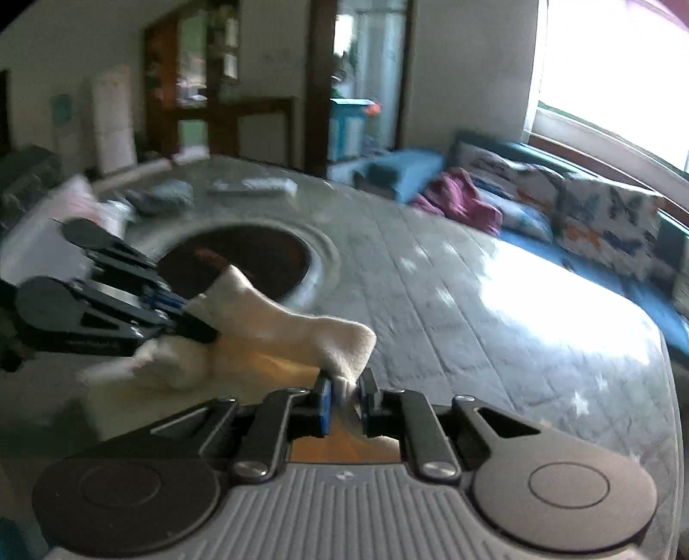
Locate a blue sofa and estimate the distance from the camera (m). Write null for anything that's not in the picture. (430, 171), 1.5 meters
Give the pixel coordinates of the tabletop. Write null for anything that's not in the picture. (496, 310)
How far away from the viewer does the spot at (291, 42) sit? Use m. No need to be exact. 1.8
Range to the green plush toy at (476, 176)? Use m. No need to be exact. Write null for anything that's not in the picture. null
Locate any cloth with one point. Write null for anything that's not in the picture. (298, 332)
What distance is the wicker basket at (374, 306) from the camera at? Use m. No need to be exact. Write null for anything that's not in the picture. null
